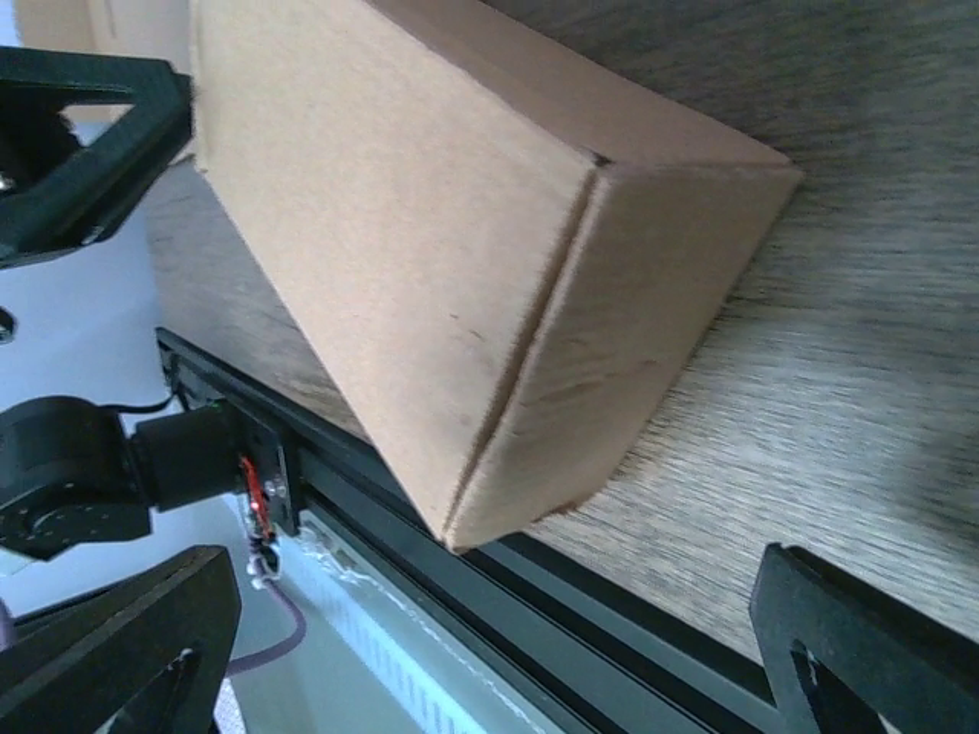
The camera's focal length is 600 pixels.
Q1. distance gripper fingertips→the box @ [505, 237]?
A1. about 54 millimeters

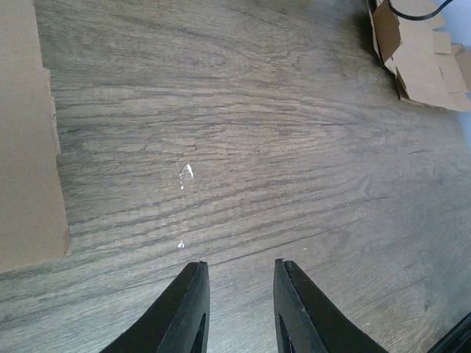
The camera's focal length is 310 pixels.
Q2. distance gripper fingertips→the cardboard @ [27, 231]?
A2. about 146 millimeters

